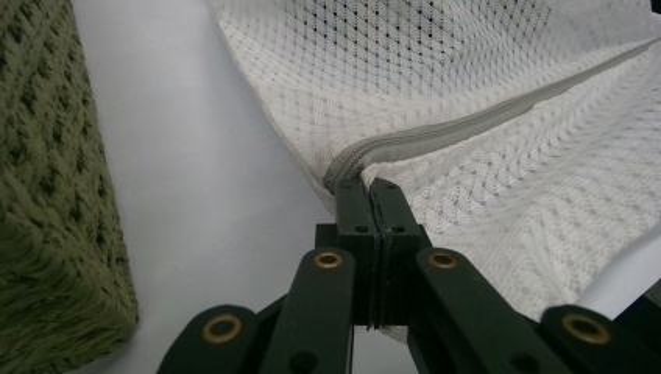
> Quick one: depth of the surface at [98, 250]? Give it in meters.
Approx. 0.104 meters
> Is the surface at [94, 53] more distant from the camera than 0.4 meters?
No
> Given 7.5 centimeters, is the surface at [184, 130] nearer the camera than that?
No
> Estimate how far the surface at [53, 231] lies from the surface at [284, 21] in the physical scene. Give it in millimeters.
Approx. 180 millimeters
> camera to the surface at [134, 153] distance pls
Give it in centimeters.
Approx. 16.2 centimeters
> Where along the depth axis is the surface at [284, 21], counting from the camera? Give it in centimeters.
Approx. 21.2 centimeters
